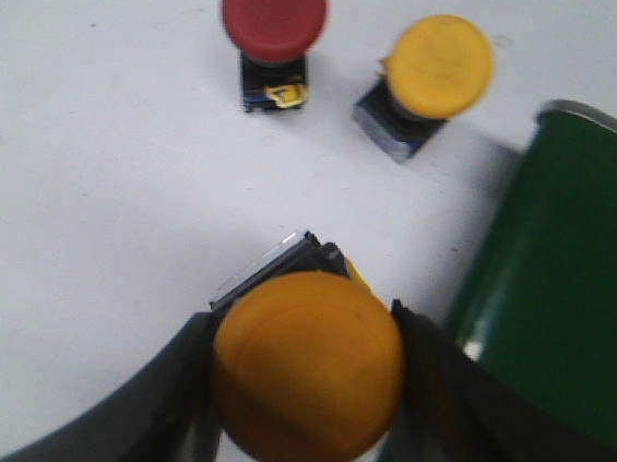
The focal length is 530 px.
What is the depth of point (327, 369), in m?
0.10
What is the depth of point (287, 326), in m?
0.10
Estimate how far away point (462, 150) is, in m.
0.27
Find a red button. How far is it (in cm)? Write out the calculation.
Location: (273, 23)
Edge pixels: (225, 25), (322, 25)
Size in the image = 322 - 225 = 97 px
True size: about 3.4 cm
Distance = focal length * true size / size in the image = 530 * 3.4 / 97 = 18.6 cm
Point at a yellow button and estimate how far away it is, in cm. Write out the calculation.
Location: (440, 61)
Edge pixels: (411, 110), (469, 23)
Size in the image = sqrt((469 - 411)^2 + (110 - 23)^2) = 105 px
True size: about 3.8 cm
Distance = focal length * true size / size in the image = 530 * 3.8 / 105 = 19.2 cm
